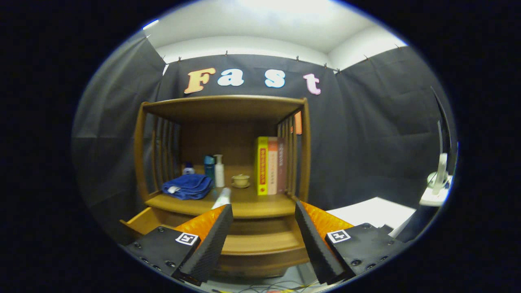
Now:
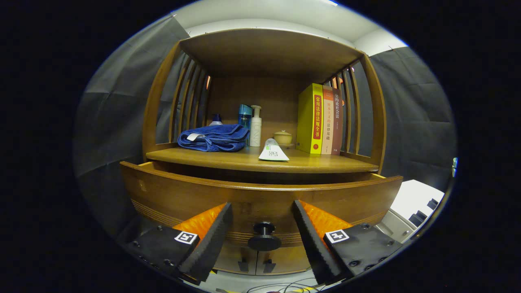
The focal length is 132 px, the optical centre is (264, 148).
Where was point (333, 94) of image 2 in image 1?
[278, 144]
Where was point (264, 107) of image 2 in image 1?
[225, 153]
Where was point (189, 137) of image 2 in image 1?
[169, 190]
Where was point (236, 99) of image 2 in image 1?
[202, 145]
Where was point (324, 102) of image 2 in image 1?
[269, 153]
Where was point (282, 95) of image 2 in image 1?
[239, 141]
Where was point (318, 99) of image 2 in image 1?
[263, 151]
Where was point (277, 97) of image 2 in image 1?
[235, 143]
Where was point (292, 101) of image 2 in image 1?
[248, 146]
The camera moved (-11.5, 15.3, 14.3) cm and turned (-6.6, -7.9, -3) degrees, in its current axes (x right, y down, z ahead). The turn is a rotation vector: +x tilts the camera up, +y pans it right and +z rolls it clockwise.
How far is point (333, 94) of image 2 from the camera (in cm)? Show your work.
Same point in image 1: (278, 144)
Lens distortion: too large to triangulate
Estimated depth ≈ 39.7 cm
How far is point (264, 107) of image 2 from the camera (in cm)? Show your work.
Same point in image 1: (225, 153)
Lens distortion: too large to triangulate
Estimated depth ≈ 57.4 cm
